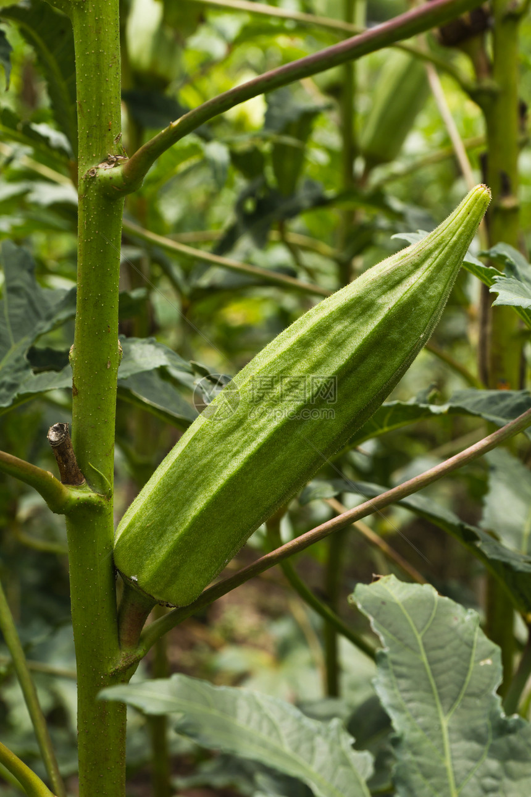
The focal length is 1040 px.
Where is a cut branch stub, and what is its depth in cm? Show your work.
Position in the image: (65, 455)
Edges: (54, 423), (76, 486)
Size in pixels = √((76 - 54)² + (486 - 423)²) = 67 px
Physical size ≈ 1.7 cm
Depth = focal length · physical size / size in pixels = 1040 · 1.7 / 67 = 26.4 cm
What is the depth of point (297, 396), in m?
0.280
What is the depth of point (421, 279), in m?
0.281
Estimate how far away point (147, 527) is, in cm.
27.5
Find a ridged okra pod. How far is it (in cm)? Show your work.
Position in the image: (286, 415)
Edges: (131, 581), (487, 189)
Size in pixels = √((487 - 131)² + (581 - 189)²) = 530 px
Physical size ≈ 14.4 cm
Depth = focal length · physical size / size in pixels = 1040 · 14.4 / 530 = 28.3 cm
